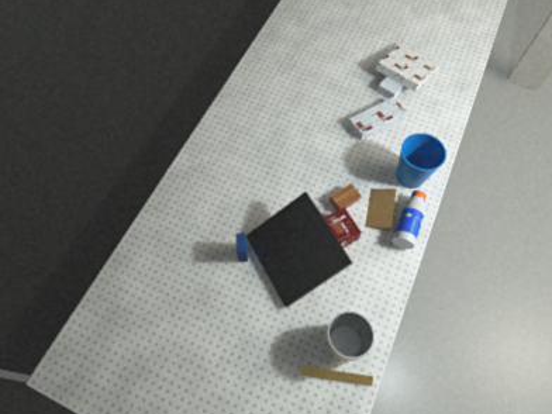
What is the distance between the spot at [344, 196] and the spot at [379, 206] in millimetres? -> 76
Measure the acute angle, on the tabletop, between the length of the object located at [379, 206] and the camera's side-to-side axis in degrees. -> 77
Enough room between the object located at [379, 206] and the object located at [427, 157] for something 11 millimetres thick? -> yes
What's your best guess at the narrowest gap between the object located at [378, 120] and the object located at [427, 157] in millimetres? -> 93
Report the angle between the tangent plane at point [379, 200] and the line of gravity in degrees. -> 66
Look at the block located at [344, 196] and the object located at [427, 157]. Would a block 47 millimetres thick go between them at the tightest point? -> yes
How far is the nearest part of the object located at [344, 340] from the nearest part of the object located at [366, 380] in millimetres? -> 19
